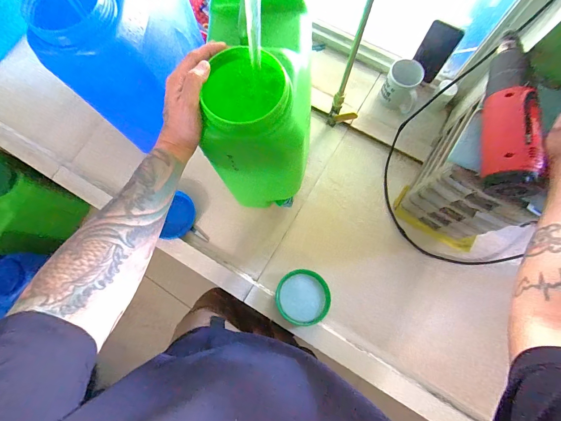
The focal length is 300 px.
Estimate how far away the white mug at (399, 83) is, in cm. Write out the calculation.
Opposite edges: (413, 59), (391, 109)
Physical size: about 13.9 cm
Apparent size = sqrt((413 - 391)^2 + (109 - 59)^2) = 55 px
Depth = focal length * physical size / apparent size = 300 * 13.9 / 55 = 75.8 cm
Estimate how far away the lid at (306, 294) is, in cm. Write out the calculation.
Opposite edges: (302, 269), (302, 326)
Physical size: about 13.7 cm
Apparent size = 326 - 269 = 57 px
Depth = focal length * physical size / apparent size = 300 * 13.7 / 57 = 72.1 cm
